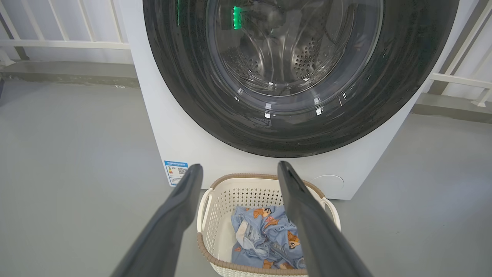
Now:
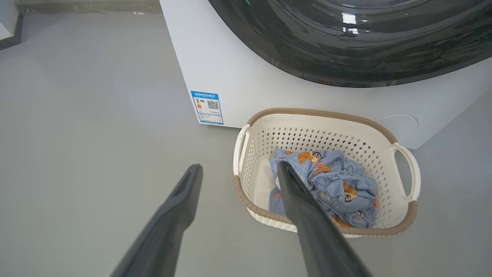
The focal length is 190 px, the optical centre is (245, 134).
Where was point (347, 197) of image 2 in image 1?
[291, 244]
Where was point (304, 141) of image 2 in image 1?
[260, 198]
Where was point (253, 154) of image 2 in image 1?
[216, 213]
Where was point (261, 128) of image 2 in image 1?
[223, 190]
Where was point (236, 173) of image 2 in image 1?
[199, 230]
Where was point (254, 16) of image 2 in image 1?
[213, 114]
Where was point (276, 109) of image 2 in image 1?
[234, 175]
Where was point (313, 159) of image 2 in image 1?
[264, 214]
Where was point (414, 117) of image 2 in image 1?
[339, 176]
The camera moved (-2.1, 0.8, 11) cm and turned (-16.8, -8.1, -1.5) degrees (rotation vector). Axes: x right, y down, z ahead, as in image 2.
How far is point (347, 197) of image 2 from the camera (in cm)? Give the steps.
Match in image 1: (291, 244)
Lens distortion: small
With the camera's turn undone = (291, 244) rotated by (16.8, 8.1, 1.5) degrees = (312, 183)
Parallax in x = 312 - 347 = -35 px
Pixels from centre = 312 - 245 = 67 px
Depth = (focal length × move right - pixels from centre × move ahead) / parallax = (190 × (-2.1) - 67 × 11) / (-35) = (-399 - 737) / (-35) = -1136 / (-35) = 32.5 cm
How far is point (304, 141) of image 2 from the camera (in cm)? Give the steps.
Match in image 1: (260, 198)
Lens distortion: small
With the camera's turn undone = (260, 198) rotated by (16.8, 8.1, 1.5) degrees = (285, 141)
Parallax in x = 285 - 304 = -19 px
Pixels from centre = 285 - 245 = 40 px
Depth = (focal length × move right - pixels from centre × move ahead) / parallax = (190 × (-2.1) - 40 × 11) / (-19) = (-399 - 440) / (-19) = -839 / (-19) = 44.2 cm
